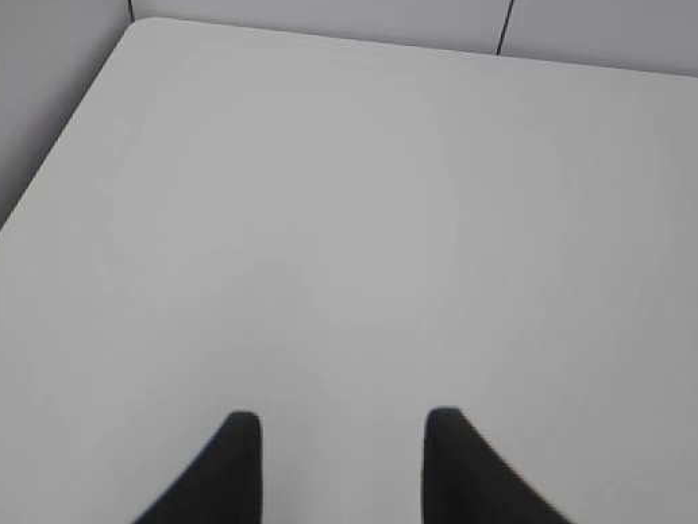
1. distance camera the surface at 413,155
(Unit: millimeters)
591 millimeters
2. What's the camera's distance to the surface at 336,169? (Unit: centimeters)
57 centimeters
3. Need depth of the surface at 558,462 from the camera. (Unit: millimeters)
399 millimeters
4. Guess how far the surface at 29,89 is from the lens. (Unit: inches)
22 inches
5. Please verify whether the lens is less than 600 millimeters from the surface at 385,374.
Yes
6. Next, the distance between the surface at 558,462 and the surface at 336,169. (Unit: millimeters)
296 millimeters
